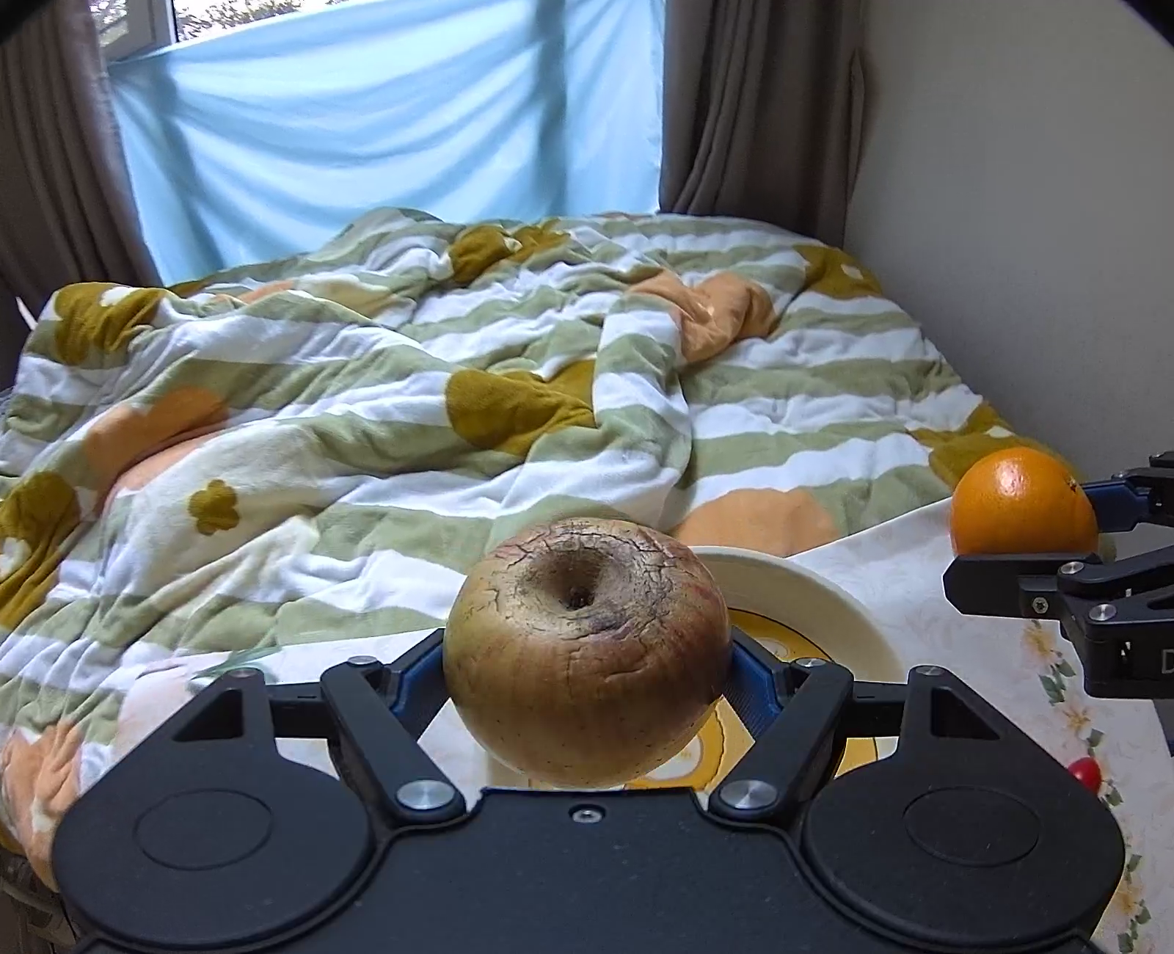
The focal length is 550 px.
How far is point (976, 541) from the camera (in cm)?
13.3
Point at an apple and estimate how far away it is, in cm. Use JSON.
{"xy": [587, 649], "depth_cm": 10.3}
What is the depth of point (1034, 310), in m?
0.622
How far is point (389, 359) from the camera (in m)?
0.633
